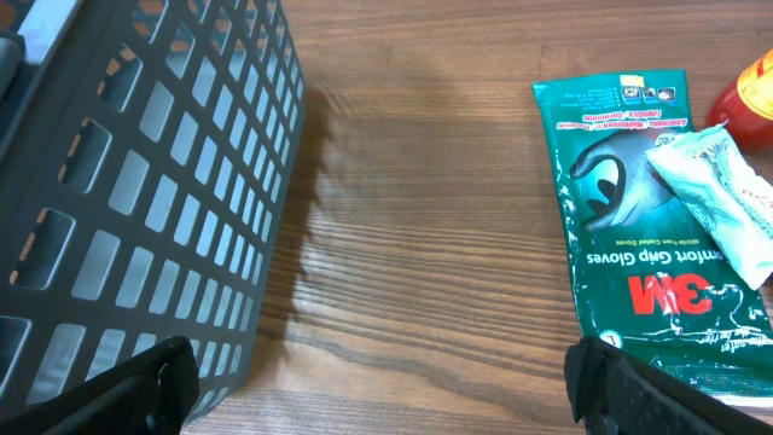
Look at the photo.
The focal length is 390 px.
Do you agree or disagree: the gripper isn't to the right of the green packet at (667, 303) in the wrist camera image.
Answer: Agree
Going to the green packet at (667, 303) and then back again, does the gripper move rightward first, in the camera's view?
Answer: Yes
